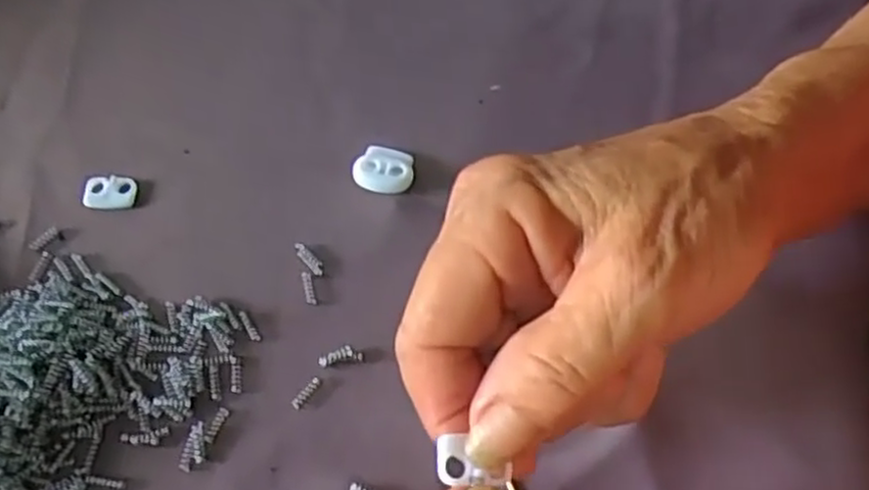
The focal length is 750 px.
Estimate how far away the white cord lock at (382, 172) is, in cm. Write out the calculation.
Endpoints: (351, 169), (413, 169)
True size ≈ 2.3 cm
Size in pixels = 413 − 351 = 62 px
Distance = focal length × true size ÷ size in pixels = 750 × 2.3 ÷ 62 = 27.8 cm
